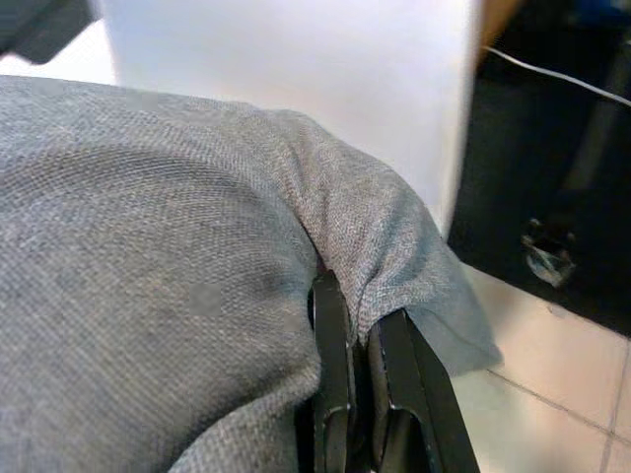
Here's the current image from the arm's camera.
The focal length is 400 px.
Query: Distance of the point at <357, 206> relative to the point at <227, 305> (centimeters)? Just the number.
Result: 5.3
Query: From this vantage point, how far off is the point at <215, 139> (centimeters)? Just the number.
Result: 10.5
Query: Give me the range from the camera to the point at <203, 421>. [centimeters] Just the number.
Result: 6.0
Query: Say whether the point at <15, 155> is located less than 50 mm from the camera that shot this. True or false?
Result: false
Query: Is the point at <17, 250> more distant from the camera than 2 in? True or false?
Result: true
